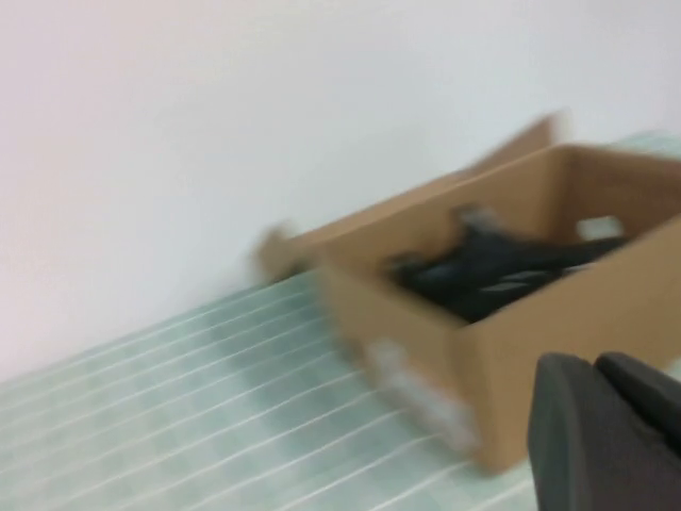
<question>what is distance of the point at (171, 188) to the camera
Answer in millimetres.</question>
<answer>Close to 752 millimetres.</answer>
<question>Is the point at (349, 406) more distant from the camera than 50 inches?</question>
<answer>No</answer>
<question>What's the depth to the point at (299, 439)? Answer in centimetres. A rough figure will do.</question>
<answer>Maybe 53 centimetres.</answer>
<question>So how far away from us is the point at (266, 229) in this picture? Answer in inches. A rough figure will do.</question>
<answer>The point at (266, 229) sits about 32 inches away.</answer>
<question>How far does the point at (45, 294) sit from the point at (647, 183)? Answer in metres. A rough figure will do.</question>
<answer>Close to 0.64 metres.</answer>
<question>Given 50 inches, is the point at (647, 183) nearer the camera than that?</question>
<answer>Yes</answer>
